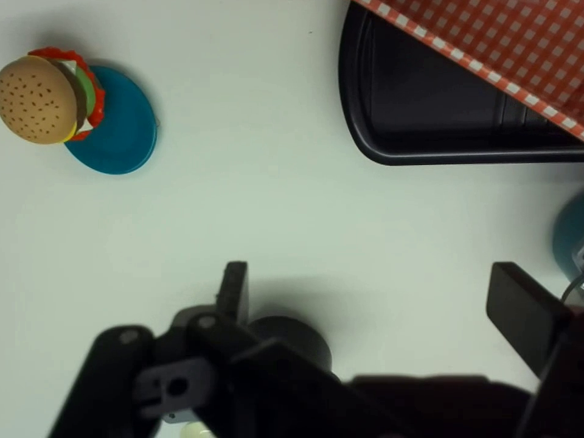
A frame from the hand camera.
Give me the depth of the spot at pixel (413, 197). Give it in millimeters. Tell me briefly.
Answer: Depth: 417 mm.
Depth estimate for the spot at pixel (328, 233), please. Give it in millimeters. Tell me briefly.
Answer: About 441 mm from the camera.
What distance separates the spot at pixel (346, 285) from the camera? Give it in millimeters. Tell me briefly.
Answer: 466 mm from the camera.
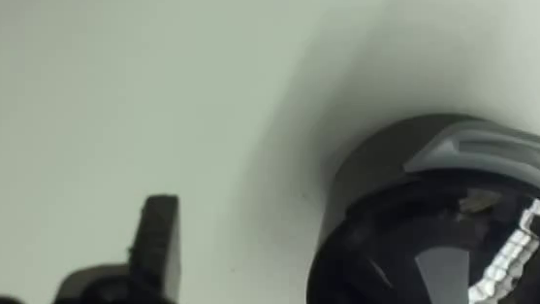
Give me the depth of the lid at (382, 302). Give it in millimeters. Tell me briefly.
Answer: Depth: 283 mm.
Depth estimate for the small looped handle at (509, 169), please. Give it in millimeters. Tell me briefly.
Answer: About 258 mm from the camera.
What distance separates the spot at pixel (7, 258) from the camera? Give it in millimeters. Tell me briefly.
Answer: 408 mm from the camera.
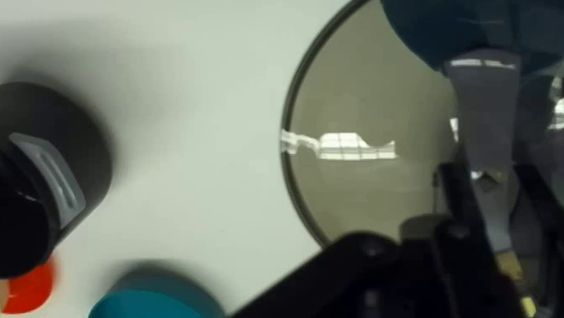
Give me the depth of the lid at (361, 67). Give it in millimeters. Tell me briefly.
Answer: Depth: 178 mm.
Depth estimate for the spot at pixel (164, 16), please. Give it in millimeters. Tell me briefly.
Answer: About 416 mm from the camera.
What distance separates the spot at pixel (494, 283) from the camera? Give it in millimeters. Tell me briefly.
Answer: 99 mm from the camera.
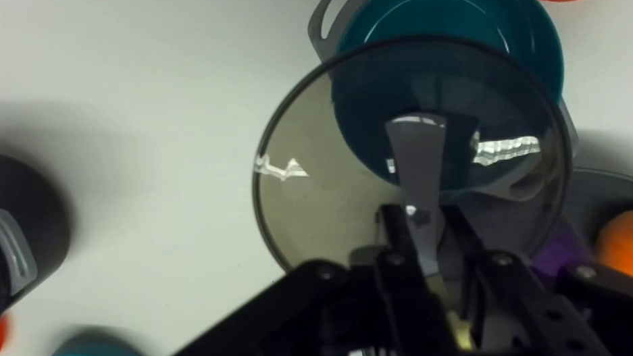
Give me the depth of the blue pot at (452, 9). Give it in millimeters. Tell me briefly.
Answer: Depth: 271 mm.
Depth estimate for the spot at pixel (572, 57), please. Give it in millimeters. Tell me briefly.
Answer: About 305 mm from the camera.
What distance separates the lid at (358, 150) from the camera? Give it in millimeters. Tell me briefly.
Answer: 182 mm from the camera.
